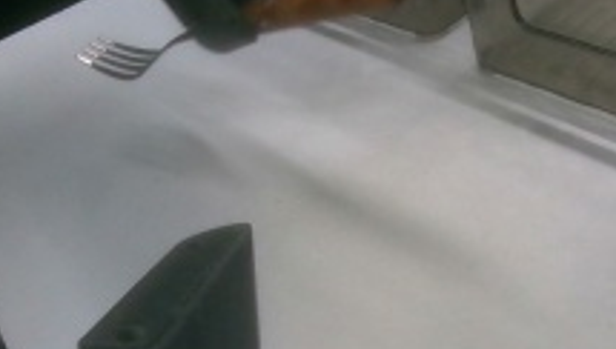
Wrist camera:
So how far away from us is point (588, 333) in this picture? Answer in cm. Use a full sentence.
Point (588, 333) sits 17.8 centimetres from the camera.

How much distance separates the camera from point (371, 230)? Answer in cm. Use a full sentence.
Point (371, 230) lies at roughly 24.2 centimetres from the camera.

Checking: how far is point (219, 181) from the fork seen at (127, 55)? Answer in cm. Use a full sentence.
Point (219, 181) and the fork seen at (127, 55) sit about 16.7 centimetres from each other.

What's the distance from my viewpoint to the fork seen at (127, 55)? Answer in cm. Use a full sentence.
The range from the camera to the fork seen at (127, 55) is 42.5 centimetres.

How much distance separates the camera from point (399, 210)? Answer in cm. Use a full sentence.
The depth of point (399, 210) is 24.4 centimetres.

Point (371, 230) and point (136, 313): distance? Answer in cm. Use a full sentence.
From point (371, 230) to point (136, 313) it is 17.2 centimetres.

